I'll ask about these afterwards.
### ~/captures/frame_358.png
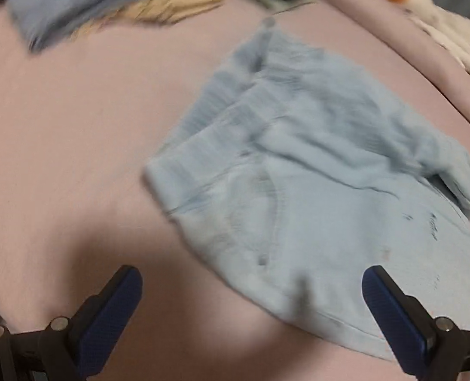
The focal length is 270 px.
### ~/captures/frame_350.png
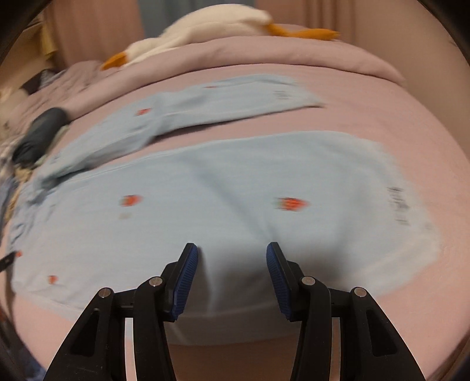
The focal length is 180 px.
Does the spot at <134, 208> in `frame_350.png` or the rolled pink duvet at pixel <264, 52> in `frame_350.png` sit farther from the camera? The rolled pink duvet at pixel <264, 52> in `frame_350.png`.
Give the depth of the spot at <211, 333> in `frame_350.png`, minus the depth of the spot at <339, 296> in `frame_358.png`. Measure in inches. -2.4 inches.
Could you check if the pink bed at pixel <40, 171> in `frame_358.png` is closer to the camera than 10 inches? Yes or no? Yes.
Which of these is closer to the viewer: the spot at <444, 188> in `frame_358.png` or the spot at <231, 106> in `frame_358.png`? The spot at <231, 106> in `frame_358.png`.
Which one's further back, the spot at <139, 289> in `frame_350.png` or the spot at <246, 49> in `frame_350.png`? The spot at <246, 49> in `frame_350.png`.
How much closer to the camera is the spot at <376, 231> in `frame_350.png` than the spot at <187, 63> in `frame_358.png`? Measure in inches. 4.2 inches.
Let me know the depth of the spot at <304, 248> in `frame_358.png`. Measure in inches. About 6.2 inches.
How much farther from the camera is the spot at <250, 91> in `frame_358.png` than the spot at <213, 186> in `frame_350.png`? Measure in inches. 1.4 inches.
